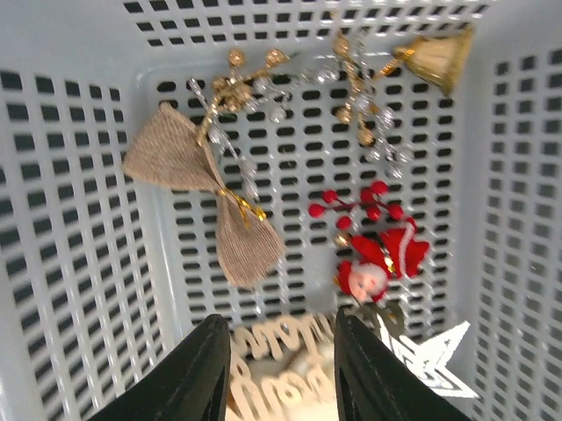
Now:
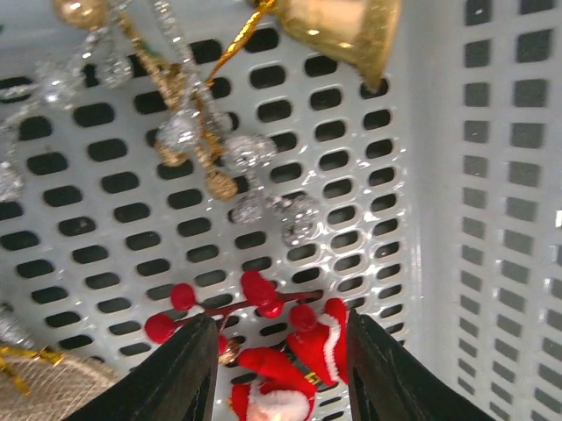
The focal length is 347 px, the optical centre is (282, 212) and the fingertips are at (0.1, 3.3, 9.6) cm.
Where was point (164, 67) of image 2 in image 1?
[355, 76]
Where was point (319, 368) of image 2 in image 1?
[395, 257]
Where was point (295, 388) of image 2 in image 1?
[379, 265]
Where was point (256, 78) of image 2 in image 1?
[388, 90]
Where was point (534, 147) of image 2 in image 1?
[527, 133]
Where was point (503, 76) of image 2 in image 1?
[514, 99]
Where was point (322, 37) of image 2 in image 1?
[426, 71]
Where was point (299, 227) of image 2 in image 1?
[395, 171]
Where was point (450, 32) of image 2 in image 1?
[489, 78]
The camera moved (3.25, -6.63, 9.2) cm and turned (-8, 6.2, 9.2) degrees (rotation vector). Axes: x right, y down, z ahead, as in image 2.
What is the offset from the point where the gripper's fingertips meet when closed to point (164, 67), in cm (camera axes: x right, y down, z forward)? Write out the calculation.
In image 1: (355, 76)
Lens distortion: small
Corrected for the turn = (355, 76) rotated by (8, -6.2, -9.2) degrees = (293, 11)
Disparity in x = 293 - 164 = 129 px
Pixels from centre = 293 - 282 = 11 px
Depth = (focal length × move right - pixels from centre × move ahead) / disparity = (347 × 3.25 - 11 × 9.2) / 129 = (1127.75 - 101.2) / 129 = 1026.55 / 129 = 8.0 cm
Right of the camera = (x - centre x) × depth / focal length = (164 - 282) × 8.0 / 347 = -2.7 cm
Down from the camera = (y - centre y) × depth / focal length = (67 - 212) × 8.0 / 347 = -3.3 cm
From the fingertips = (right, down, depth) - fingertips = (-2.7, -3.3, 8.0) - (0.1, 3.3, 9.6) = (-2.8, -6.6, -1.6) cm
Between the fingers? no
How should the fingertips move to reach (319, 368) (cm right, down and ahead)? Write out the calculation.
In image 1: (395, 257)
Lens distortion: small
Corrected for the turn = (395, 257) rotated by (8, -6.2, -9.2) degrees = (356, 193)
Disparity in y = 193 - 368 = -175 px
Pixels from centre = 193 - 212 = -19 px
Depth = (focal length × move down - pixels from centre × move ahead) / disparity = (347 × (-6.63) - (-19) × 9.2) / (-175) = (-2300.61 - (-174.8)) / (-175) = -2125.81 / (-175) = 12.1 cm
Right of the camera = (x - centre x) × depth / focal length = (319 - 282) × 12.1 / 347 = 1.3 cm
Down from the camera = (y - centre y) × depth / focal length = (368 - 212) × 12.1 / 347 = 5.4 cm
From the fingertips = (right, down, depth) - fingertips = (1.3, 5.4, 12.1) - (0.1, 3.3, 9.6) = (1.2, 2.1, 2.5) cm
Between the fingers? no
